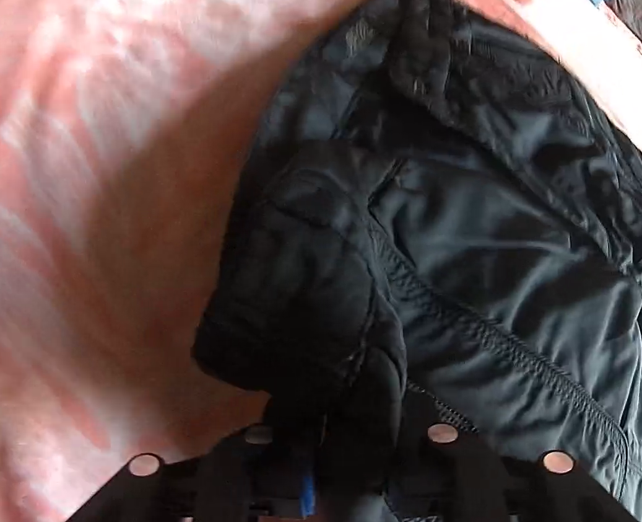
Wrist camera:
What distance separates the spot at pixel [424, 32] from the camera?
~210 mm
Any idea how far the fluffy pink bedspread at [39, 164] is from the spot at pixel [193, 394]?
~106 mm
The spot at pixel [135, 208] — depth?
~126 mm
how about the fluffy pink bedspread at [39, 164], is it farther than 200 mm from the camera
no
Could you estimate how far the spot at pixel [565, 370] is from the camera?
~150 mm
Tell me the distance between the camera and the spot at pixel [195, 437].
~107 mm
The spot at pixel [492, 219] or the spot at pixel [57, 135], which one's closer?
the spot at pixel [57, 135]
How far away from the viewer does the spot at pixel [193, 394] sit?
~112 mm
